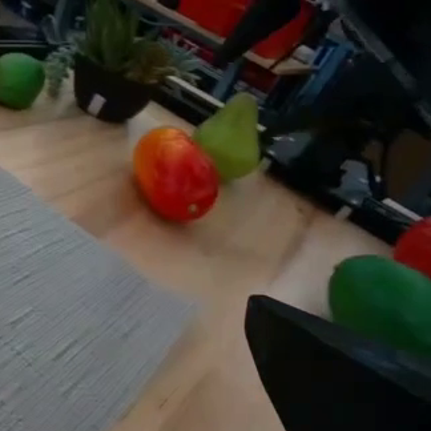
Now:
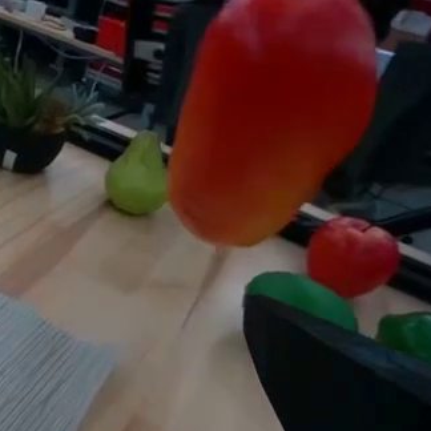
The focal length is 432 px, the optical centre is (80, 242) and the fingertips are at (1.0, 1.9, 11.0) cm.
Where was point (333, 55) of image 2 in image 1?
out of view
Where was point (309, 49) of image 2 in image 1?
out of view
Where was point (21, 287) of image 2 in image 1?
[103, 229]
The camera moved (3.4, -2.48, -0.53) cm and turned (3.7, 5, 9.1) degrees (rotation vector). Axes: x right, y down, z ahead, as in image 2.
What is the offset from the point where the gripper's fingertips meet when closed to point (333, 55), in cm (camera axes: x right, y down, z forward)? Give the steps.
In image 1: out of view, so can't triangulate
Depth by eye ≈ 12.1 cm
Right of the camera = (x - centre x) × depth / focal length = (333 - 80) × 12.1 / 432 = 7.1 cm
Down from the camera = (y - centre y) × depth / focal length = (55 - 242) × 12.1 / 432 = -5.2 cm
Offset = (right, down, depth) - fingertips = (7.1, -5.2, 12.1) - (1.0, 1.9, 11.0) = (6.1, -7.1, 1.1) cm
Between the fingers? no
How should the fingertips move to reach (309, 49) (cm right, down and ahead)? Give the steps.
In image 1: out of view, so can't triangulate
Depth by eye ≈ 12.1 cm
Right of the camera = (x - centre x) × depth / focal length = (309 - 80) × 12.1 / 432 = 6.4 cm
Down from the camera = (y - centre y) × depth / focal length = (49 - 242) × 12.1 / 432 = -5.4 cm
Offset = (right, down, depth) - fingertips = (6.4, -5.4, 12.1) - (1.0, 1.9, 11.0) = (5.4, -7.3, 1.1) cm
Between the fingers? no
